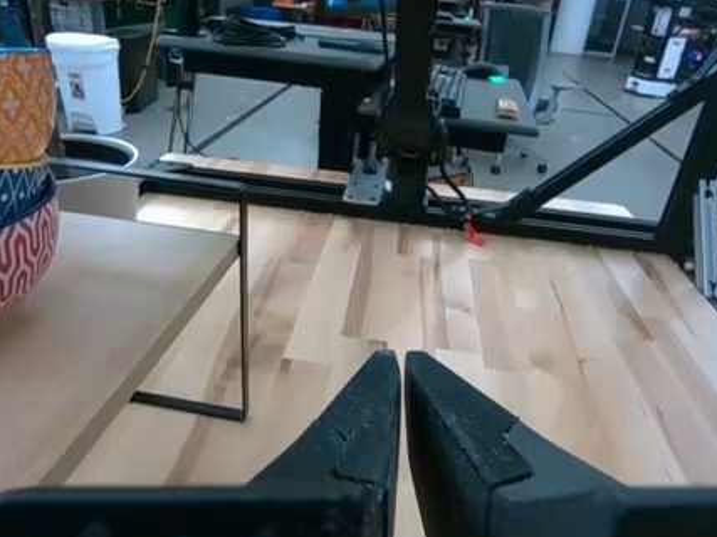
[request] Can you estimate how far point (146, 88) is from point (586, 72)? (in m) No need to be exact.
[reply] 3.90 meters
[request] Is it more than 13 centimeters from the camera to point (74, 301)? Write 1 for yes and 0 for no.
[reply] 1
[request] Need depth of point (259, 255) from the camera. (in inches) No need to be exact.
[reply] 26 inches
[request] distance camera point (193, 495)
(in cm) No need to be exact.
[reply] 3 centimeters
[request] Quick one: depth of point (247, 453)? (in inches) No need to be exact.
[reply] 15 inches
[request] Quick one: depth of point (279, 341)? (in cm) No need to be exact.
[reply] 51 centimeters
